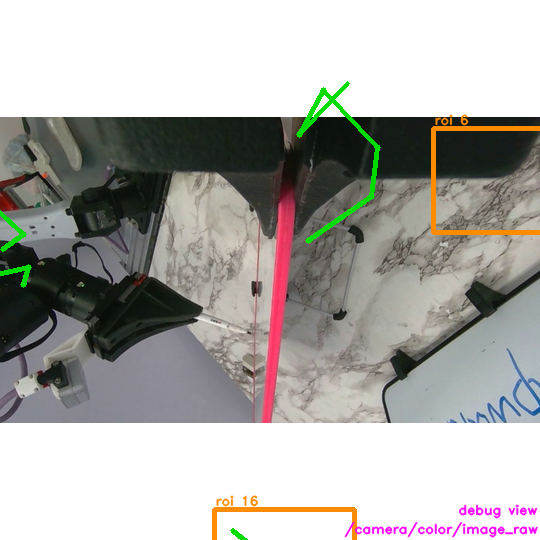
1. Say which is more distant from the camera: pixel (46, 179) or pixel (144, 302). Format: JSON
{"estimate": "pixel (46, 179)"}
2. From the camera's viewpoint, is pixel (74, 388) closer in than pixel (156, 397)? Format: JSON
{"estimate": true}
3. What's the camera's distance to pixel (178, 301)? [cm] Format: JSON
{"estimate_cm": 38.2}
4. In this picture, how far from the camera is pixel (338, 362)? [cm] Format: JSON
{"estimate_cm": 49.6}
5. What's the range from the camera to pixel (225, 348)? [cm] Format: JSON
{"estimate_cm": 71.9}
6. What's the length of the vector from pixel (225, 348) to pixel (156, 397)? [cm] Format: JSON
{"estimate_cm": 20.8}
